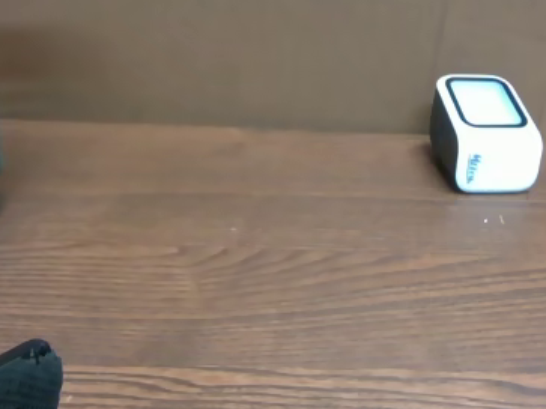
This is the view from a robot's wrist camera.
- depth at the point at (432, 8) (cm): 55
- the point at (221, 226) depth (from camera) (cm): 44
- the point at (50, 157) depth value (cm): 55
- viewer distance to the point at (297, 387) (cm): 29
